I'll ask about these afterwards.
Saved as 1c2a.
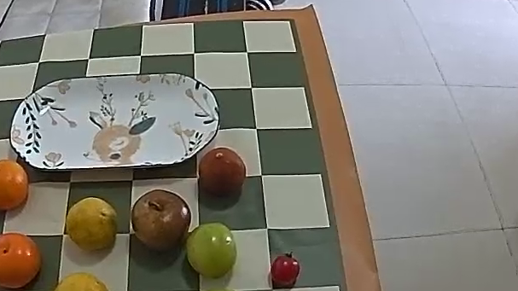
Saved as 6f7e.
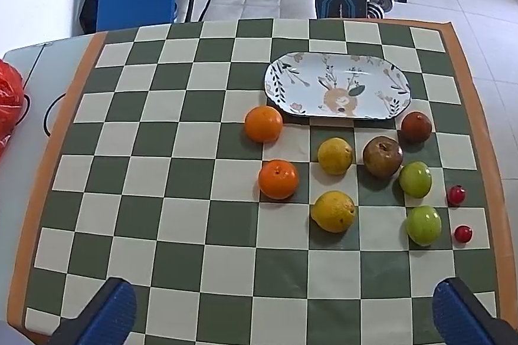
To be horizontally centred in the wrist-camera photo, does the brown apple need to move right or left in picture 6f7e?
left
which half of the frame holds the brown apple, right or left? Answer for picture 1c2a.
left
